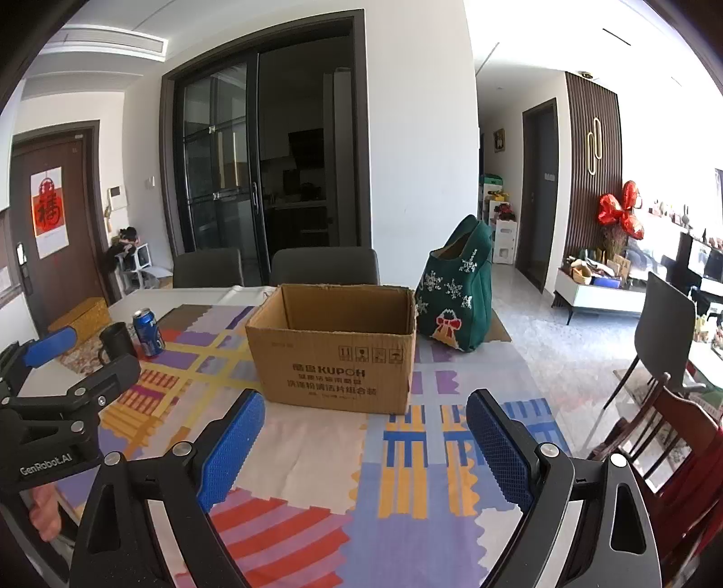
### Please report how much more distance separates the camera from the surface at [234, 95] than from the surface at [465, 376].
By about 80.1 cm.

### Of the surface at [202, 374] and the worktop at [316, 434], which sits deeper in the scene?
The farther one is the surface at [202, 374].

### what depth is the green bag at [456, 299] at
About 49.4 cm from the camera.

